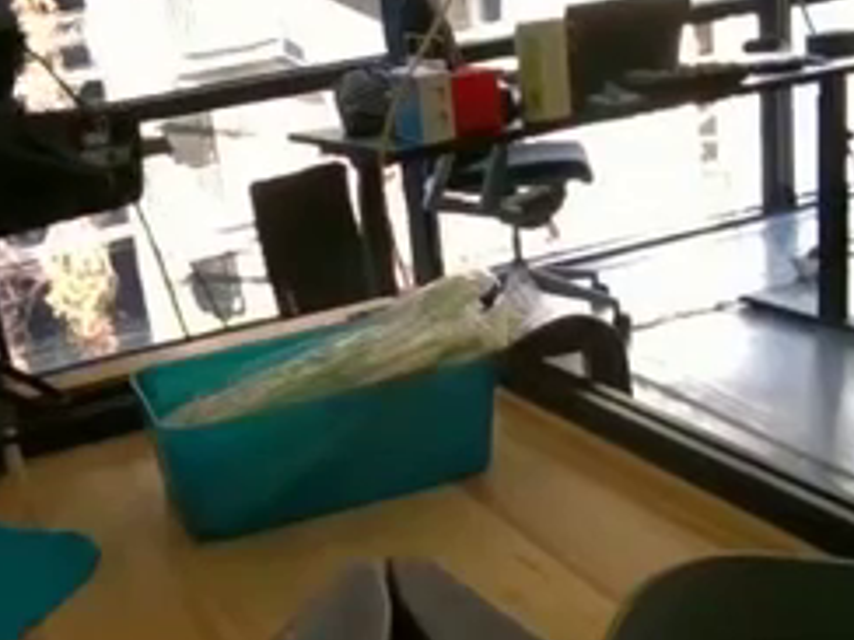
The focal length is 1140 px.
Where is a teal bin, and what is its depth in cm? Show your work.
Position in the image: (320, 456)
Endpoints: (157, 461), (494, 377)
Span in the image = √((494 - 157)² + (461 - 377)²) = 347 px
Physical span ≈ 17.9 cm
Depth = focal length × physical span / span in the image = 1140 × 17.9 / 347 = 58.8 cm
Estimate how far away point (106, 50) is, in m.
3.564
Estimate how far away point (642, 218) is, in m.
4.197
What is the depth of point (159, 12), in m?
3.576
